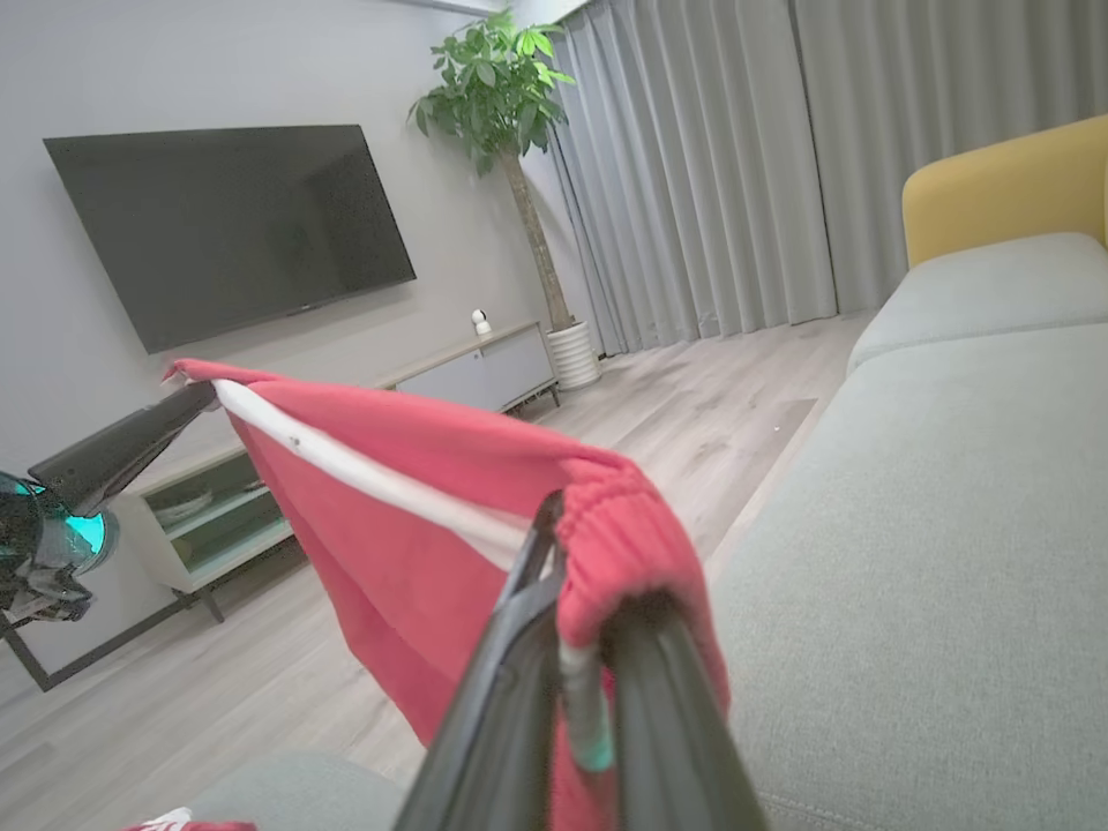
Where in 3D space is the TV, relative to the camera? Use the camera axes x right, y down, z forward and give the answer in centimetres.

(-136.2, -87.2, 213.5)

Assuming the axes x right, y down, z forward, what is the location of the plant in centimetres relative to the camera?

(-42.4, -193.3, 295.3)

